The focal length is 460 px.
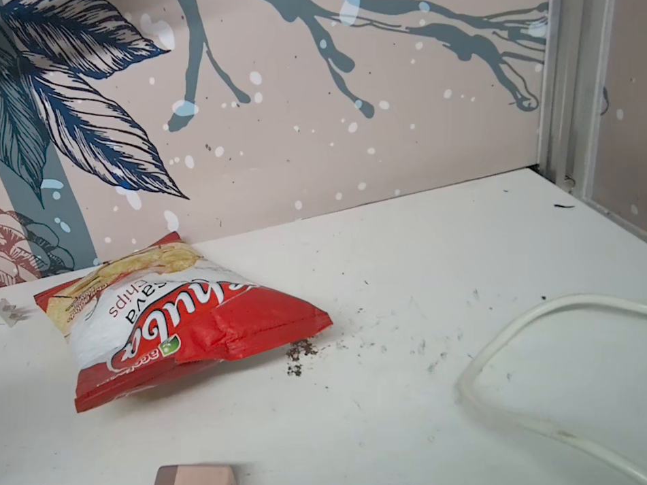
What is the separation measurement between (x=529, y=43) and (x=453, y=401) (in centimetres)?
40.3

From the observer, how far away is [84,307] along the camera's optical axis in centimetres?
37.1

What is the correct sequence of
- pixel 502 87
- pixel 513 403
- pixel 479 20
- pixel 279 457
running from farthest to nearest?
1. pixel 502 87
2. pixel 479 20
3. pixel 513 403
4. pixel 279 457

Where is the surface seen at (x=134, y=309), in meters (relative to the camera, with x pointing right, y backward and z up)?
(-0.154, -0.348, -0.052)

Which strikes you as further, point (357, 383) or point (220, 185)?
point (220, 185)

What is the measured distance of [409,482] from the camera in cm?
27.4

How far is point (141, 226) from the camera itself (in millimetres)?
565

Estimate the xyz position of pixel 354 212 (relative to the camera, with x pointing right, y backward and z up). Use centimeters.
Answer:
(2.8, -56.1, 3.1)

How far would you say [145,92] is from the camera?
50.7 centimetres

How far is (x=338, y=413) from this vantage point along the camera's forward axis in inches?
12.52

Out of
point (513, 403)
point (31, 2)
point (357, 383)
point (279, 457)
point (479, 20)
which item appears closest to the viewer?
point (279, 457)

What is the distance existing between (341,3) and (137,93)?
23.9cm

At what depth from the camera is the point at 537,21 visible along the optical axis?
1.838 ft

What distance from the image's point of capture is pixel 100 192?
1.766 ft

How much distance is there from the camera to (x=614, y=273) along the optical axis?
41.6cm

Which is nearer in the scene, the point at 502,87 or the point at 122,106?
the point at 122,106

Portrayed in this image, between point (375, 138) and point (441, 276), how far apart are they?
0.209 metres

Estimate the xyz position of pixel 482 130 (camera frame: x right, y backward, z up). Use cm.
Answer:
(17.1, -60.2, 11.9)

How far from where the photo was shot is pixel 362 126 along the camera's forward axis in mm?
574

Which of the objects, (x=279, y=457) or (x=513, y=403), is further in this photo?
(x=513, y=403)

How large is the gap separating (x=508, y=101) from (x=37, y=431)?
0.580 m

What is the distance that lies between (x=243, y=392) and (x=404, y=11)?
0.407 metres

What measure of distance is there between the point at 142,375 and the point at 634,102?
50.6 centimetres
